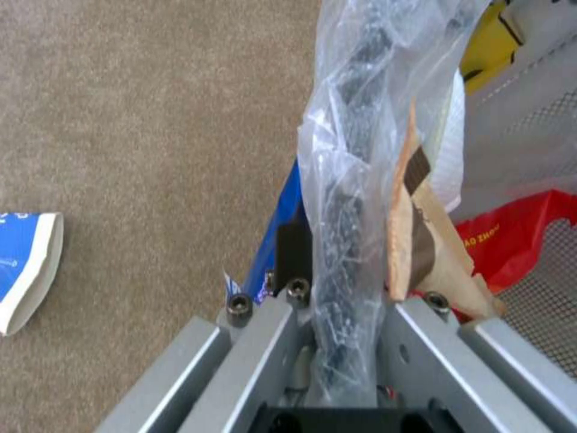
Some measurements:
camera range to the spot at x=551, y=105	168 mm
lens-to-spot at x=214, y=185 distance	427 mm
camera-to-spot at x=489, y=68 distance	167 mm
distance between the spot at x=489, y=68 and the spot at x=427, y=112	97 mm
sensor-to-spot at x=427, y=112 distance	105 mm
camera-to-spot at x=46, y=246 distance	356 mm
